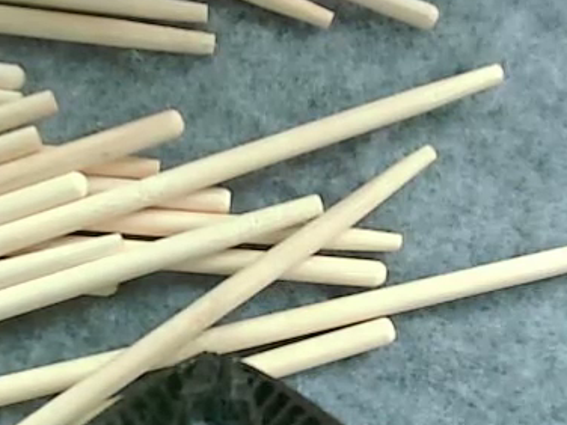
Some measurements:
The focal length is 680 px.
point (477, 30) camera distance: 16 centimeters
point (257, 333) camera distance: 14 centimeters
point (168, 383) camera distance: 11 centimeters
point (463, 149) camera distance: 16 centimeters
